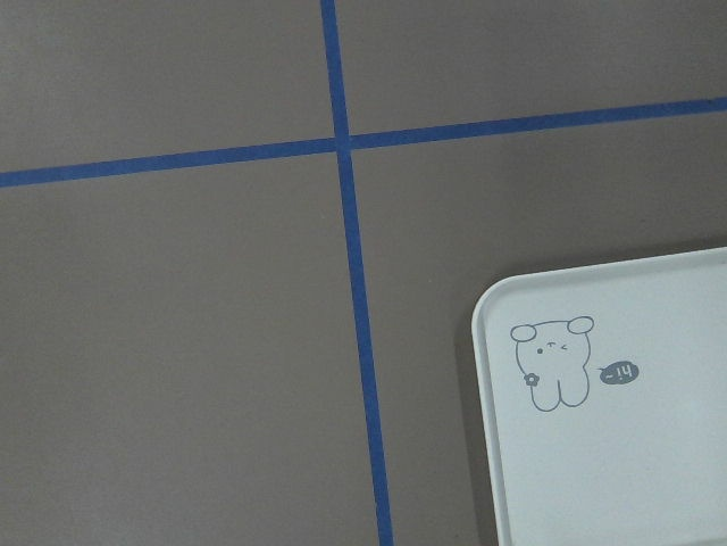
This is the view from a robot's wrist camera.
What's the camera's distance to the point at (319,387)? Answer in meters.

0.366 m

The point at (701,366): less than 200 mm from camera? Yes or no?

No

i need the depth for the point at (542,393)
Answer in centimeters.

37.0 cm

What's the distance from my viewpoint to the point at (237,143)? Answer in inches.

14.3 in

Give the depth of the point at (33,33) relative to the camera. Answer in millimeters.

356 mm

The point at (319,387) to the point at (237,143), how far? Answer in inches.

7.0 in

